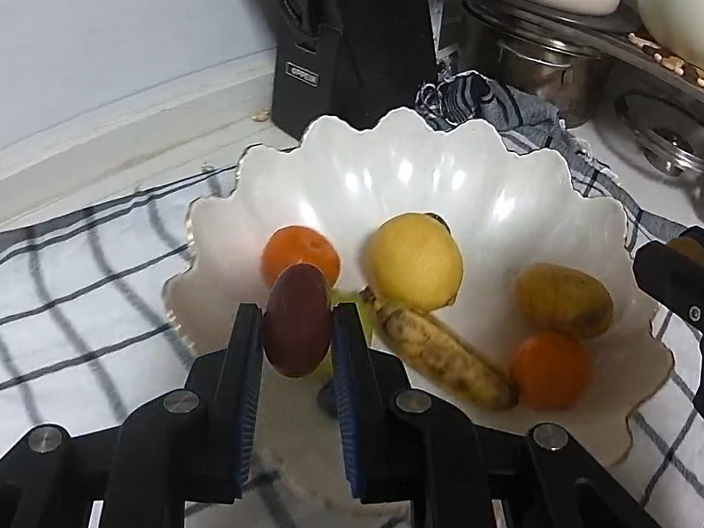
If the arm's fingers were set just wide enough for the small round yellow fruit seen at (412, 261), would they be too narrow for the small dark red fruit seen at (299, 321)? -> no
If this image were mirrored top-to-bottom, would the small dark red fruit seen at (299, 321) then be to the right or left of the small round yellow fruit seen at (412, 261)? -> left
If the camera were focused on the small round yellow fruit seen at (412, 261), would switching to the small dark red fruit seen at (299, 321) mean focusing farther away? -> no
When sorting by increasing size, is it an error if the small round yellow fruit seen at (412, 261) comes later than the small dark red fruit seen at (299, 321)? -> no
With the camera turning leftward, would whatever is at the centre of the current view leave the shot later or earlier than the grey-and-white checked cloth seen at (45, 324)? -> earlier
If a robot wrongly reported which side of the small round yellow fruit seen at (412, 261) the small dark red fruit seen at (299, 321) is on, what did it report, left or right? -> right
